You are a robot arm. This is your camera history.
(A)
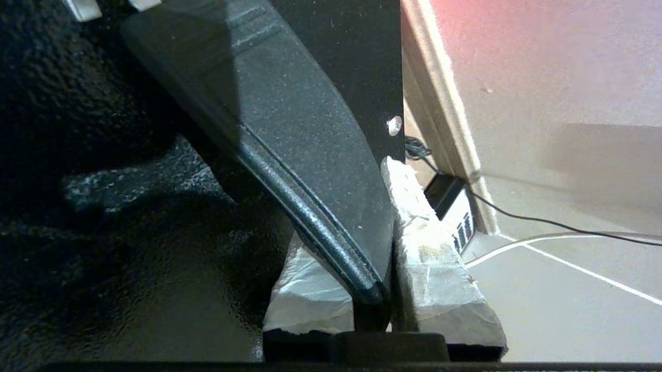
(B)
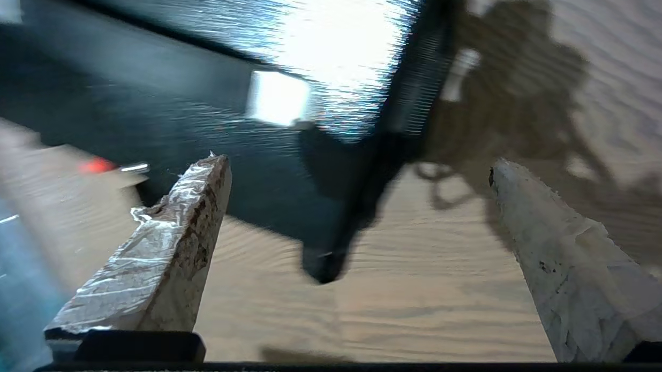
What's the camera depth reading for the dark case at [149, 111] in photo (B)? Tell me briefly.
20.7 centimeters or so.
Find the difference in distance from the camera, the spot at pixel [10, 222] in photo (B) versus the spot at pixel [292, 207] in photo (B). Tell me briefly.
Something like 29.8 centimeters.
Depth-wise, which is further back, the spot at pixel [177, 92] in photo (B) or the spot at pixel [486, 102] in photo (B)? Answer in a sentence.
The more distant is the spot at pixel [486, 102] in photo (B).
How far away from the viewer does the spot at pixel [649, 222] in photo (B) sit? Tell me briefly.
Roughly 29.4 centimeters from the viewpoint.
